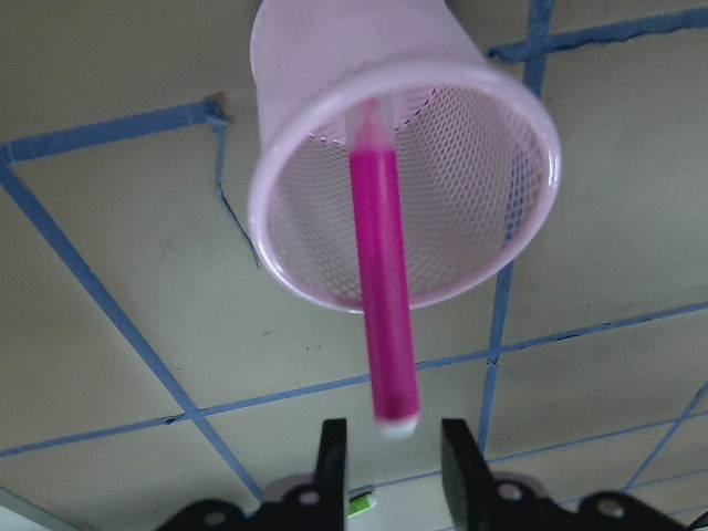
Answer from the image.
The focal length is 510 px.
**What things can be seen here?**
A pink mesh cup, a bright pink pen-like stick, blue tape lines, a small green item and two dark gripper fingers are in view.

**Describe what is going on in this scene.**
A pink mesh cup lies on a pale surface marked with crossing lines of blue tape, and a bright pink pen-like stick pokes out of its open end. The two dark fingers of a gripper reach in from the bottom edge. A small bright green item is partly visible near the fingers.

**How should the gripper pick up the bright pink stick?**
Close the fingers around its exposed end.

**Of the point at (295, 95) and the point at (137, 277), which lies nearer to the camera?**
the point at (295, 95)

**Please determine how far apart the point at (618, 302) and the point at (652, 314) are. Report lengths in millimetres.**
45 mm

